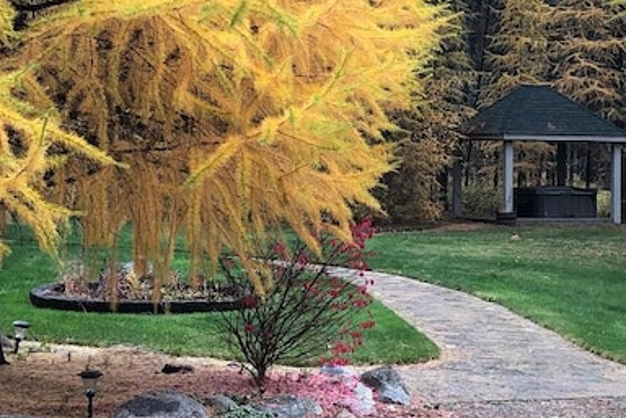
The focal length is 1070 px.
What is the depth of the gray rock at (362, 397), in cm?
640.2
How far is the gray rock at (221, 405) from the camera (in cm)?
608.2
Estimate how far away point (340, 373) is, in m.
6.980
